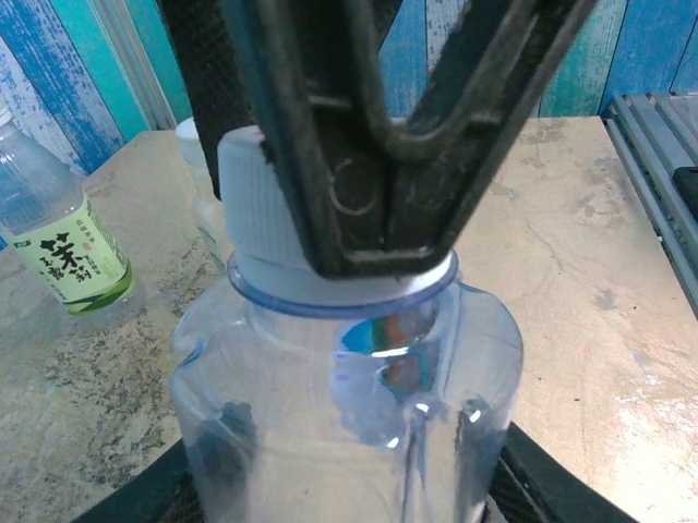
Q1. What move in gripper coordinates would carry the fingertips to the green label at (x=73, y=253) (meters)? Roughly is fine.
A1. 0.22 left, 0.07 down and 0.22 forward

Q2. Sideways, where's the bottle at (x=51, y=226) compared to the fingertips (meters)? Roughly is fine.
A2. 0.22 left

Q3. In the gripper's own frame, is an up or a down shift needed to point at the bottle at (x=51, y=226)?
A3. down

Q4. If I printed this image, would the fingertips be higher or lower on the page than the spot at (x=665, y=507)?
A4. higher

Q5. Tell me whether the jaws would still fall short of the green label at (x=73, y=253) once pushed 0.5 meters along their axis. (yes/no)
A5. no

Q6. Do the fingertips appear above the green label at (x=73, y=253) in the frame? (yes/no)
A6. no

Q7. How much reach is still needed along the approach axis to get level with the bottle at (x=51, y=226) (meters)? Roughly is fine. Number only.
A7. 0.21

